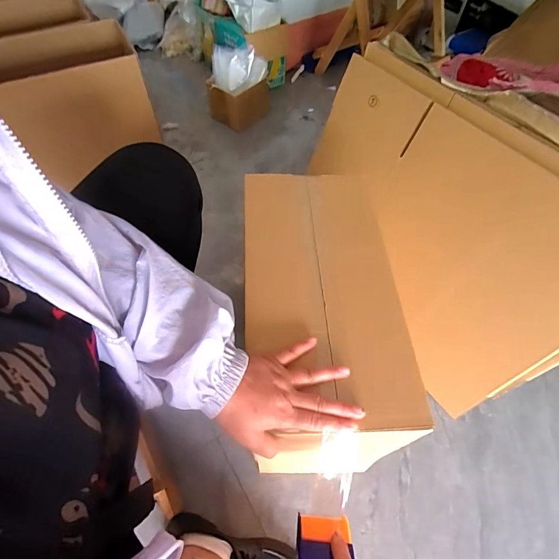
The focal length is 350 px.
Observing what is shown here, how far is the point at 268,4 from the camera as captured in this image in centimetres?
118.2

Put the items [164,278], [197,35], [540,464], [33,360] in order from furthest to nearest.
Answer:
[197,35] → [540,464] → [164,278] → [33,360]

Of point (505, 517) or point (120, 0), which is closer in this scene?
point (505, 517)

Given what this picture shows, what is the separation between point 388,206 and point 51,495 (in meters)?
0.725

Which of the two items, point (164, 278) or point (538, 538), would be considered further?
point (538, 538)

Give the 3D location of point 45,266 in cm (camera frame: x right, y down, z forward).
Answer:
(-14.9, -0.8, 22.4)

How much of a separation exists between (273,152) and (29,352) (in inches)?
51.64

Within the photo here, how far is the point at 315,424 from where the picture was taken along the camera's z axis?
14.96 inches

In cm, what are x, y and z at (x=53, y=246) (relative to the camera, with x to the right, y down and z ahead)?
(-14.9, -2.2, 23.2)

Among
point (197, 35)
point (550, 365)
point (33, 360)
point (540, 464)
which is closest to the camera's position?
point (33, 360)

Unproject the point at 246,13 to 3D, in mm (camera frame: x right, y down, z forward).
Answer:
(-111, -902, 1194)

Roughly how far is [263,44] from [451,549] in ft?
4.914

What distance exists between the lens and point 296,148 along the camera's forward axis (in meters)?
1.368

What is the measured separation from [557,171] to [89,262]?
2.086 ft

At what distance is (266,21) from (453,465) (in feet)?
4.818

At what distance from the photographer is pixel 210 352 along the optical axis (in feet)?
1.095

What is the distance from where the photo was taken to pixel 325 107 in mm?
1452

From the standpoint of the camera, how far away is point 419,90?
0.633 m

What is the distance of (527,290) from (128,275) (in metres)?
0.650

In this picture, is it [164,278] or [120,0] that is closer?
[164,278]

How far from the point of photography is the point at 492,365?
0.668 metres

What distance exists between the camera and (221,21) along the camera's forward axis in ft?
4.250

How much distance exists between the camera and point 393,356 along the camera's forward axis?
0.455 metres
